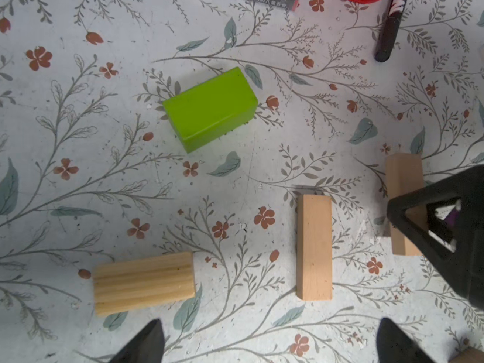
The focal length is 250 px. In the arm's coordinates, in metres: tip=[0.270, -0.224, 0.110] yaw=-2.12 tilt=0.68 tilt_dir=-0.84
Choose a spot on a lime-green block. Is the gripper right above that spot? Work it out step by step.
Lime-green block: pixel (210, 107)
Spot straight below the gripper: (237, 288)
Gap right in the image ≈ -0.025 m
Gap up in the image ≈ 0.119 m
Image right, in the arm's axes = (cos(yaw), sin(yaw)) = (cos(-2.12), sin(-2.12)) = (-0.522, -0.853)
Image up, in the arm's axes = (-sin(yaw), cos(yaw)) = (0.853, -0.522)
Move = gap right · image right + gap up · image up = -0.025 · (-0.522, -0.853) + 0.119 · (0.853, -0.522) = (0.115, -0.041) m
Target = tip + move = (0.270, -0.224) + (0.115, -0.041) = (0.385, -0.265) m
Distance to move = √(0.115² + (-0.041)²) = 0.122 m
Lined up (within 0.02 m)? 0.122 ≥ 0.02, so no
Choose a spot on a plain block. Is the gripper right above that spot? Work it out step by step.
Plain block: pixel (314, 246)
Spot straight below the gripper: (237, 288)
Gap right in the image ≈ 0.056 m
Gap up in the image ≈ 0.029 m
Image right, in the arm's axes = (cos(yaw), sin(yaw)) = (cos(-2.12), sin(-2.12)) = (-0.522, -0.853)
Image up, in the arm's axes = (-sin(yaw), cos(yaw)) = (0.853, -0.522)
Move = gap right · image right + gap up · image up = 0.056 · (-0.522, -0.853) + 0.029 · (0.853, -0.522) = (-0.004, -0.063) m
Target = tip + move = (0.270, -0.224) + (-0.004, -0.063) = (0.266, -0.287) m
Distance to move = √((-0.004)² + (-0.063)²) = 0.063 m
Lined up (within 0.02 m)? 0.063 ≥ 0.02, so no
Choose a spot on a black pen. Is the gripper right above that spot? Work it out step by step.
Black pen: pixel (390, 23)
Spot straight below the gripper: (237, 288)
Gap right in the image ≈ 0.142 m
Gap up in the image ≈ 0.226 m
Image right, in the arm's axes = (cos(yaw), sin(yaw)) = (cos(-2.12), sin(-2.12)) = (-0.522, -0.853)
Image up, in the arm's axes = (-sin(yaw), cos(yaw)) = (0.853, -0.522)
Move = gap right · image right + gap up · image up = 0.142 · (-0.522, -0.853) + 0.226 · (0.853, -0.522) = (0.119, -0.239) m
Target = tip + move = (0.270, -0.224) + (0.119, -0.239) = (0.389, -0.463) m
Distance to move = √(0.119² + (-0.239)²) = 0.267 m
Lined up (within 0.02 m)? 0.267 ≥ 0.02, so no
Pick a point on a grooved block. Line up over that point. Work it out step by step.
Grooved block: pixel (143, 282)
Spot straight below the gripper: (237, 288)
Gap right in the image ≈ -0.064 m
Gap up in the image ≈ 0.009 m
Image right, in the arm's axes = (cos(yaw), sin(yaw)) = (cos(-2.12), sin(-2.12)) = (-0.522, -0.853)
Image up, in the arm's axes = (-sin(yaw), cos(yaw)) = (0.853, -0.522)
Move = gap right · image right + gap up · image up = -0.064 · (-0.522, -0.853) + 0.009 · (0.853, -0.522) = (0.041, 0.050) m
Target = tip + move = (0.270, -0.224) + (0.041, 0.050) = (0.311, -0.174) m
Distance to move = √(0.041² + 0.050²) = 0.065 m
Lined up to begin with (within 0.02 m)? 0.065 ≥ 0.02, so no
